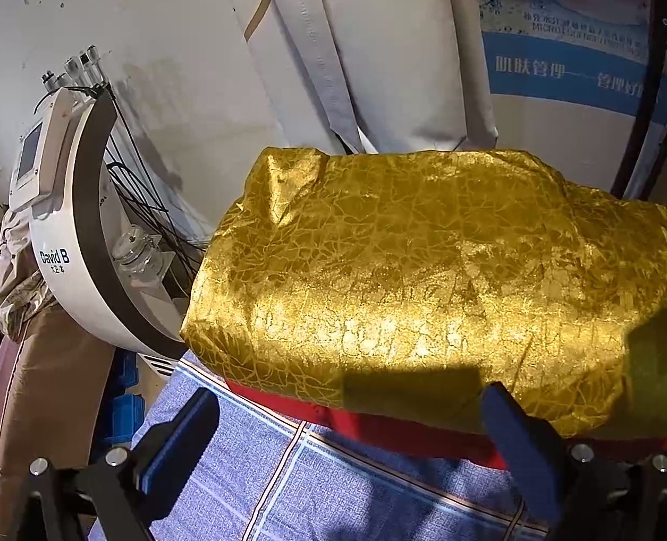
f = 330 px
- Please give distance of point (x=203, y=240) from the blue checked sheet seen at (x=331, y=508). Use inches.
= 45
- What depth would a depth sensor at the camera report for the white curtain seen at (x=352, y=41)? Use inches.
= 14
